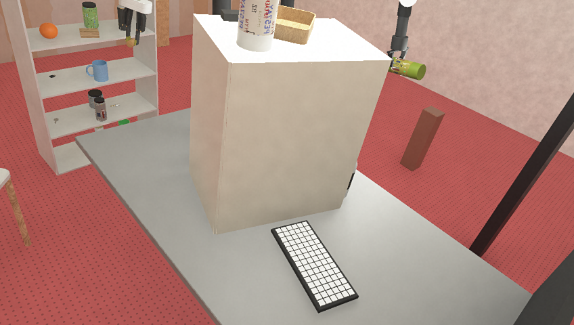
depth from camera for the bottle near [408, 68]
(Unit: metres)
approximately 1.48 meters
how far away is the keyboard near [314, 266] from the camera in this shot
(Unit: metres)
approximately 1.13 meters
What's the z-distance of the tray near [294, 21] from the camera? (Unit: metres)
approximately 1.15 meters
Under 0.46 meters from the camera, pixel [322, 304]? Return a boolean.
false
